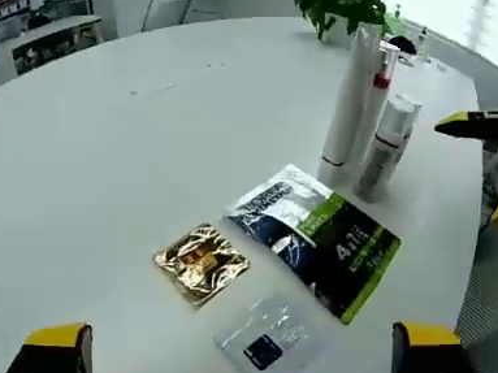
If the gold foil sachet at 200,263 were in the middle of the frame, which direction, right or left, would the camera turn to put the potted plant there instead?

Right

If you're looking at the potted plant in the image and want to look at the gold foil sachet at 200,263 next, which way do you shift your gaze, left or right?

Left

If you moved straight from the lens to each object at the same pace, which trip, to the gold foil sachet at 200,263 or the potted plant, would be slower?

The potted plant

